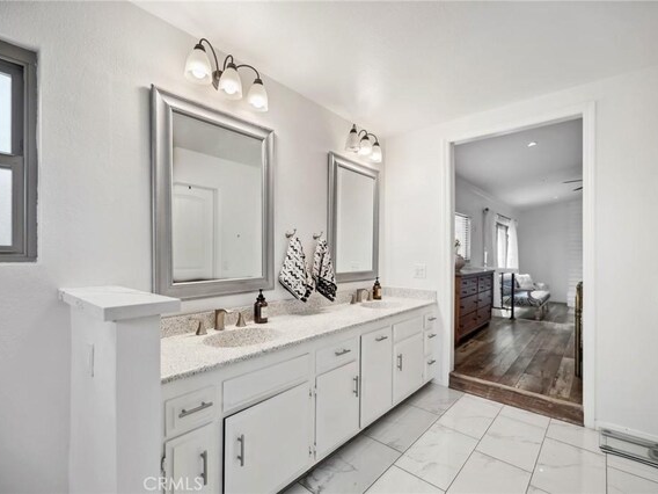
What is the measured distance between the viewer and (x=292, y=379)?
1541mm

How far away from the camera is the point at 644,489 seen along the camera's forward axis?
1709 millimetres

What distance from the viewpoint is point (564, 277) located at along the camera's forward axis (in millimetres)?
7957

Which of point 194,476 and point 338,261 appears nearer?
point 194,476

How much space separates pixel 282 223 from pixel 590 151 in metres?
2.20

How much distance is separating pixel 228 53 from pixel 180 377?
5.86ft

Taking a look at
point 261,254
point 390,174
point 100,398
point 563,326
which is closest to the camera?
point 100,398

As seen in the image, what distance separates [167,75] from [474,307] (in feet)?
14.3

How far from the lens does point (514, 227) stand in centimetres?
835

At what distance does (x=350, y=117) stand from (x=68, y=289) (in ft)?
7.84

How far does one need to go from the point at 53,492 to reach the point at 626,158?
140 inches

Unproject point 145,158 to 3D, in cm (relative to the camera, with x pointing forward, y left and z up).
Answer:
(150, 90, 43)

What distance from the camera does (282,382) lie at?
149cm

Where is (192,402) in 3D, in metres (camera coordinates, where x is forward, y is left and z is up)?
(1.14, 0.51, -0.58)

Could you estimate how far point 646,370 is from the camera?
2086 mm

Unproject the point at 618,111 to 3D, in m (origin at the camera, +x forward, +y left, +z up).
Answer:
(2.20, -1.94, 0.91)

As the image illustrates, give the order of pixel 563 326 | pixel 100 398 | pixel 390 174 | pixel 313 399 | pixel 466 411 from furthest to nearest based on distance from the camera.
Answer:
pixel 563 326 → pixel 390 174 → pixel 466 411 → pixel 313 399 → pixel 100 398

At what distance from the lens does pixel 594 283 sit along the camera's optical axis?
2250 mm

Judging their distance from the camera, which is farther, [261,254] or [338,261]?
[338,261]

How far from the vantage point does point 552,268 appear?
320 inches

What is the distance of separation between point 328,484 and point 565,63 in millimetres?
2857

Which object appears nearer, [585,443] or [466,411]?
[585,443]

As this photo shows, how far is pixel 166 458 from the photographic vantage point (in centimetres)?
106
